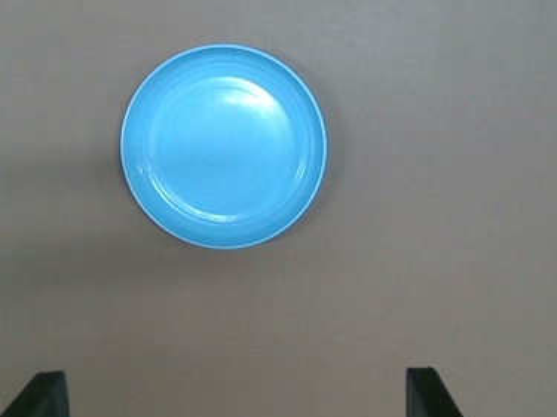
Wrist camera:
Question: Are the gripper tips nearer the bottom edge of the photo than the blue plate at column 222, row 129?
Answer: Yes.

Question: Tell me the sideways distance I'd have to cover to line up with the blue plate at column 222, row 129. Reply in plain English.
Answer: Laterally, the blue plate lies away from the gripper tips by 1.5 inches to the left.

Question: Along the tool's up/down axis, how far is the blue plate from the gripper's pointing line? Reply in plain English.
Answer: In the wrist view, the vertical jog that puts the tool tip in line with the blue plate is 2.0 inches up.

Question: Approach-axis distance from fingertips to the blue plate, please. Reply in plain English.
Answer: The forward offset of the blue plate from the gripper's fingertips along the gripper's axis is 16.2 inches.

